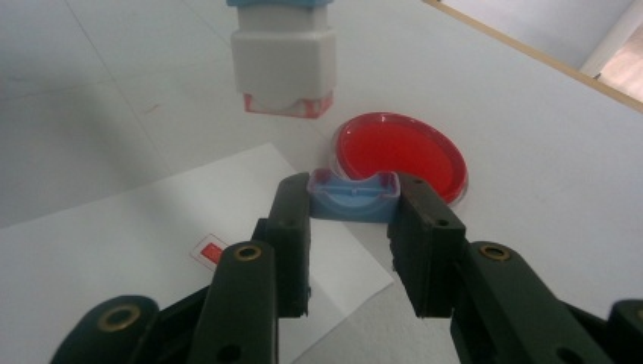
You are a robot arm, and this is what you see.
Input: Out of the spot at pixel x=340, y=185 and the spot at pixel x=149, y=270, which one is the farther away?
Output: spot at pixel x=149, y=270
Input: Out of the spot at pixel x=111, y=144 and the spot at pixel x=501, y=163, which one is the farther away?
Output: spot at pixel x=501, y=163
Input: How far into the scene is the spot at pixel x=161, y=156, counting from the camera? (in mm)
Output: 175
Input: camera to the spot at pixel x=32, y=131 distance pls
(in mm)
Output: 173
Input: From the spot at pixel x=161, y=156, how far is the spot at pixel x=382, y=160? (in mm)
Output: 120
Input: How far back from the lens is the spot at pixel x=382, y=160? (in mm)
Output: 184
Input: What distance separates the spot at pixel x=501, y=163 from the spot at pixel x=32, y=131? (in mm)
Output: 278
